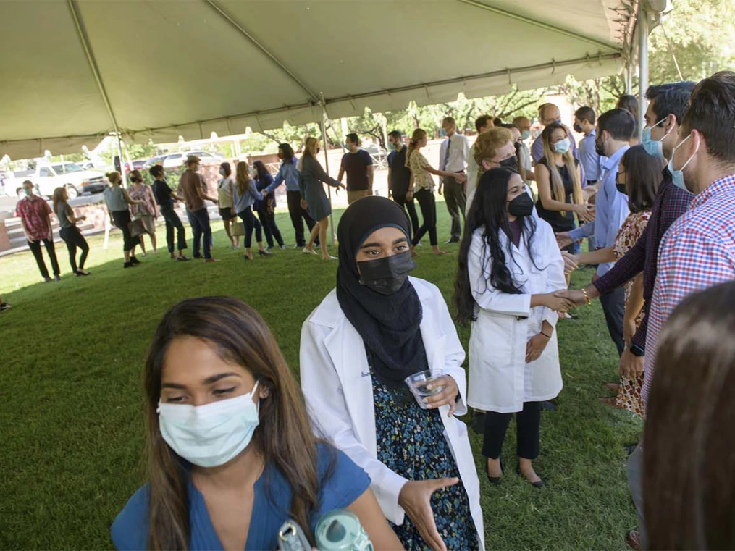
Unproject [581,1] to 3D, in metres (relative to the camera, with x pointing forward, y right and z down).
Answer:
(4.96, 2.04, -2.62)

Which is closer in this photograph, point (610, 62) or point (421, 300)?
point (421, 300)

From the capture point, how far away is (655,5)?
12.5ft

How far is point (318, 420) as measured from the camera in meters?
1.92

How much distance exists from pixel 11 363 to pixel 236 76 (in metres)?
5.49

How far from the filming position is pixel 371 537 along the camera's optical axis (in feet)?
4.85

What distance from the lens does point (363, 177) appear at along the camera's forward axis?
32.9ft

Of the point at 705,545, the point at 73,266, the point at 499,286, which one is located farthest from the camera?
the point at 73,266

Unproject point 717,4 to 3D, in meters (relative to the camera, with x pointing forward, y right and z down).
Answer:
(28.79, 19.52, -15.08)

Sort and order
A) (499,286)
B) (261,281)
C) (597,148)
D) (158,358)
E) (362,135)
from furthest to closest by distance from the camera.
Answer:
(362,135) > (261,281) > (597,148) > (499,286) > (158,358)

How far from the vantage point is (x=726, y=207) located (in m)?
1.57

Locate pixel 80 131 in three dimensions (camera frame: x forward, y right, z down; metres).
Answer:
(11.16, -6.06, -3.04)

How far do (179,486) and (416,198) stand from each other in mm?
8762

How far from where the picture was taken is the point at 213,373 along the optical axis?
146 centimetres

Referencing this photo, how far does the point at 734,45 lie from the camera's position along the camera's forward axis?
30380 mm

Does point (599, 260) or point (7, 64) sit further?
point (7, 64)

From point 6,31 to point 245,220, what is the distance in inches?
208

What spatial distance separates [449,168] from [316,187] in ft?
8.45

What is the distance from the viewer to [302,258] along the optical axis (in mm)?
10620

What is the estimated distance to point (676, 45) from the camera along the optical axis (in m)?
29.1

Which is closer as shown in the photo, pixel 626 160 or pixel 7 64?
pixel 626 160

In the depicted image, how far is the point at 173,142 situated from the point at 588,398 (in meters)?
10.8

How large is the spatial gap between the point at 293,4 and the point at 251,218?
5.50 metres
